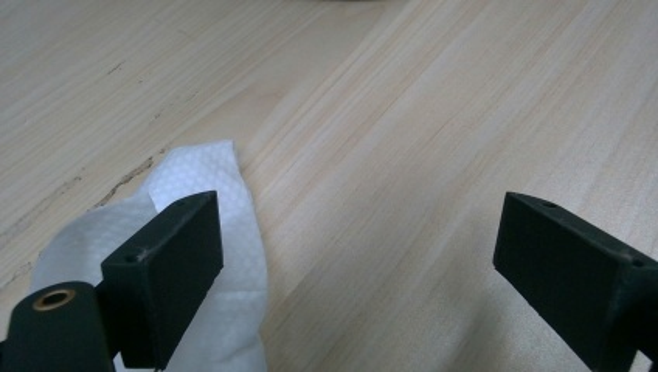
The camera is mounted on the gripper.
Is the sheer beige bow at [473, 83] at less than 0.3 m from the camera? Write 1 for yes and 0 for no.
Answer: I'd need a view that shows the sheer beige bow, and this one doesn't.
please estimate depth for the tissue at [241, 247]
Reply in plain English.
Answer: Maybe 0.115 m.
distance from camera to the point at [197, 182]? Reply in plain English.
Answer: It's about 0.118 m away.
